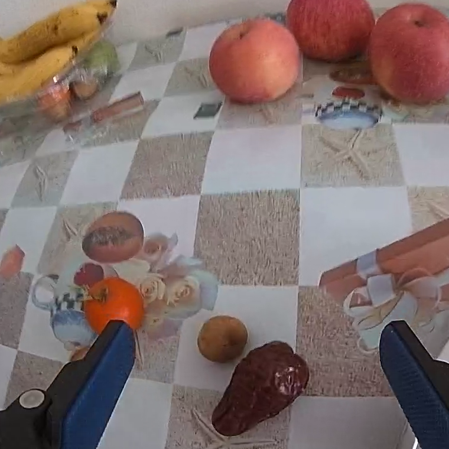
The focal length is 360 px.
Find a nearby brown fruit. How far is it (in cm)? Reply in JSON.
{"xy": [221, 338], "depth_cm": 17.5}
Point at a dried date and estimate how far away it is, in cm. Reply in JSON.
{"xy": [260, 387], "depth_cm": 14.9}
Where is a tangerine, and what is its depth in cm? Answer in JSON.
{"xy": [114, 302], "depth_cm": 18.7}
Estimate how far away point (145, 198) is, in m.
0.25
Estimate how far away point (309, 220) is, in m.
0.21
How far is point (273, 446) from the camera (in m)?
0.16
